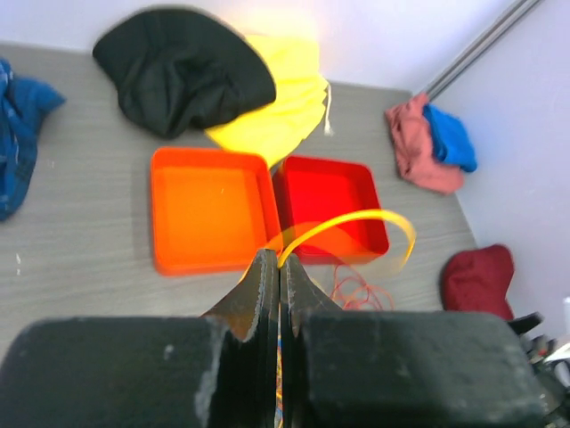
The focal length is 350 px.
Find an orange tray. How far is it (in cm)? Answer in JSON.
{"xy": [215, 209], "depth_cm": 57.2}
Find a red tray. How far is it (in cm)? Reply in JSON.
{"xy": [319, 191], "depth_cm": 67.2}
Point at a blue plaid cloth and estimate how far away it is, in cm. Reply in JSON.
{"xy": [27, 98], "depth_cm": 45.8}
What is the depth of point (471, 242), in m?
0.788
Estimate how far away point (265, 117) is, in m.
0.649
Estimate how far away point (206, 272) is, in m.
0.516
